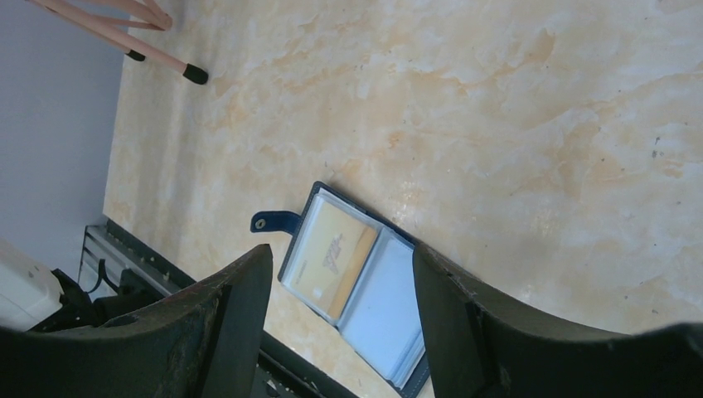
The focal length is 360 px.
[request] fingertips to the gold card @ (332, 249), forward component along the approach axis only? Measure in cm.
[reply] 8.0 centimeters
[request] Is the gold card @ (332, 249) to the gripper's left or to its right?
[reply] left
